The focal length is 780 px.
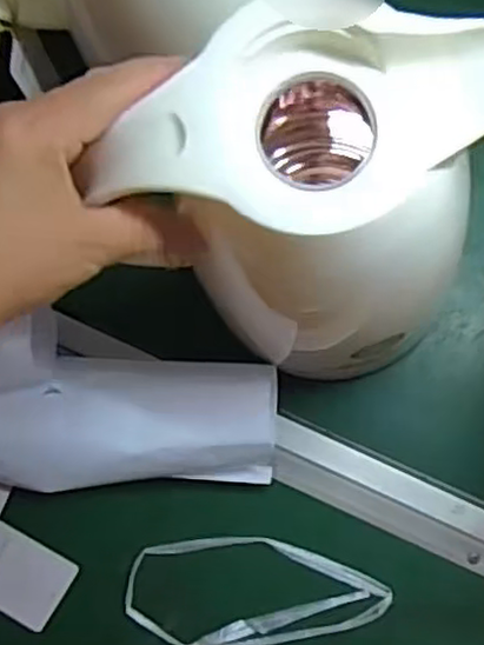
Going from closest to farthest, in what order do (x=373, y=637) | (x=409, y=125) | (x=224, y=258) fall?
1. (x=409, y=125)
2. (x=224, y=258)
3. (x=373, y=637)

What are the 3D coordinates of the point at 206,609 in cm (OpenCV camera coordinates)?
(-2.4, 19.0, 50.1)

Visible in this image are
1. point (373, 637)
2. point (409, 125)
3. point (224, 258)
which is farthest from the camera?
point (373, 637)

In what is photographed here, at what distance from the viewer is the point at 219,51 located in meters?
0.32

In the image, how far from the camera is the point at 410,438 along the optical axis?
52.2 cm

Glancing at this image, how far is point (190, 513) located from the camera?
1.683 feet

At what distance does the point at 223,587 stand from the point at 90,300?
0.21 metres

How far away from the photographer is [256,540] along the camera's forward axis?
0.50 metres

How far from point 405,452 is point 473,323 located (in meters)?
0.10

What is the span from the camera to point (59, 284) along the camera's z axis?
0.32m

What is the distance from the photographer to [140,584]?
20.05 inches

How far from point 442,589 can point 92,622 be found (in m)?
0.23

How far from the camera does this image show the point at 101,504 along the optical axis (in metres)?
0.52

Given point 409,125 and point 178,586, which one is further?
point 178,586

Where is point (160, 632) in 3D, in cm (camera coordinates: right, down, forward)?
(-5.4, 20.4, 50.0)

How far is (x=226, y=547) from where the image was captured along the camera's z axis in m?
0.50

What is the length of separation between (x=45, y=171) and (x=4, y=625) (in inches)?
13.13

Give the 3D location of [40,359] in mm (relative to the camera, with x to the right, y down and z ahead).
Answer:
(-122, 24, 493)

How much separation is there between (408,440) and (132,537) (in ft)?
0.65

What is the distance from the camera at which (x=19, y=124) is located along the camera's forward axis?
305mm

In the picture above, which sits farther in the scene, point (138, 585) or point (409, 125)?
point (138, 585)

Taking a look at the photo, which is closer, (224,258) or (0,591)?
(224,258)

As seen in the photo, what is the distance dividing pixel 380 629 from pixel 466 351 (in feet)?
0.64
